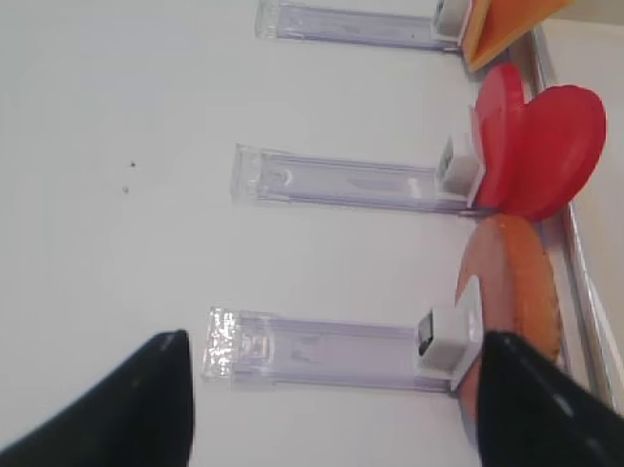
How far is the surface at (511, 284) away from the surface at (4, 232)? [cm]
27.5 centimeters.

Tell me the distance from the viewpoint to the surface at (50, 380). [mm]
322 millimeters.

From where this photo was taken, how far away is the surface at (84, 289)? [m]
0.350 meters.

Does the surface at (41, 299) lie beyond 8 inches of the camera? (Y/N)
Y.

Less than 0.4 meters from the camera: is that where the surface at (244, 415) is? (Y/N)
Y.

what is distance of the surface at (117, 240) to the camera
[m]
0.367 meters.

